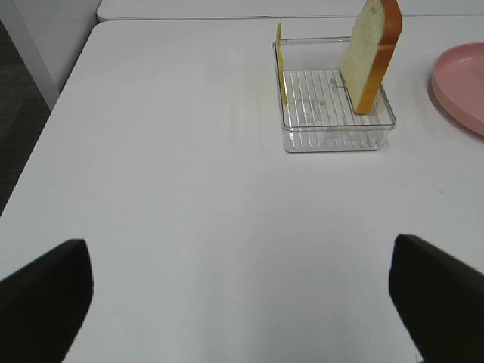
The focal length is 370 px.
Query: how far in front of the tool tip is the slice, along the approach
Result: 372 mm.
Query: left or right for the slice
Result: Right.
Query: Gripper-frame vertical error to the slice?
Result: 64 mm up.
